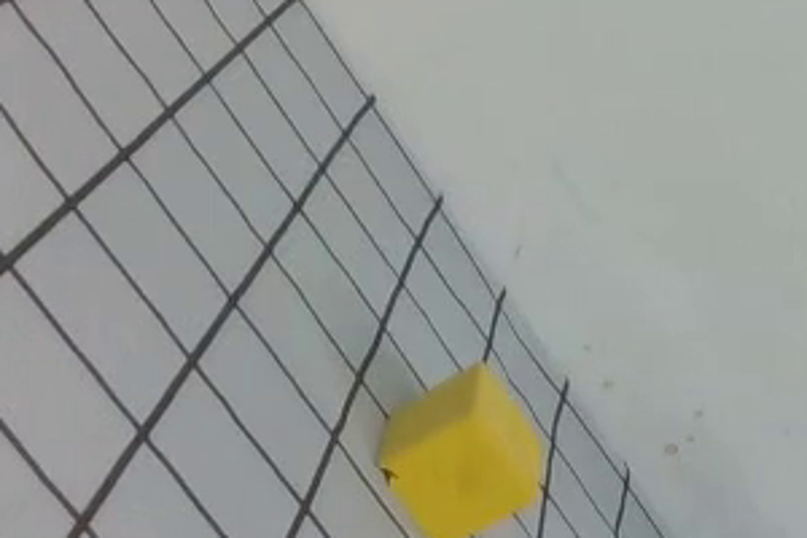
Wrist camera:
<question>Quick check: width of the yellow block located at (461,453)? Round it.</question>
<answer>4 centimetres.</answer>
